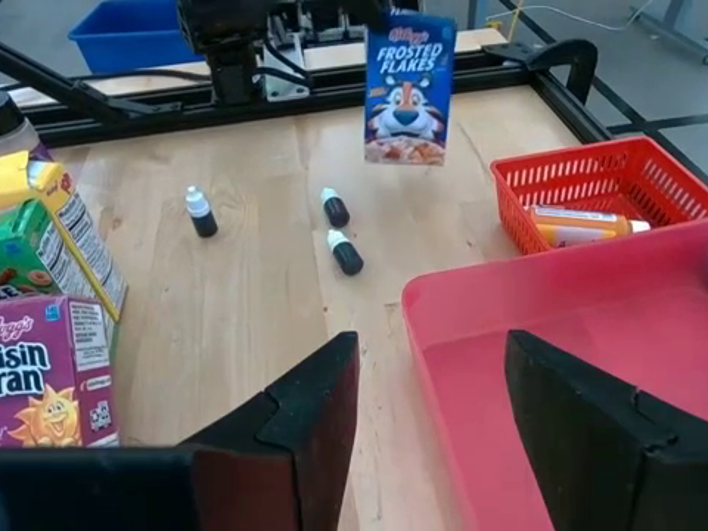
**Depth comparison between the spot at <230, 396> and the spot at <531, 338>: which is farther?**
The spot at <230, 396>.

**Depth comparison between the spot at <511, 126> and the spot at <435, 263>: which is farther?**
The spot at <511, 126>.

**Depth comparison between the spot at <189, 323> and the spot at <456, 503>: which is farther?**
The spot at <189, 323>.

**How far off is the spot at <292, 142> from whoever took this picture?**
0.541 m.

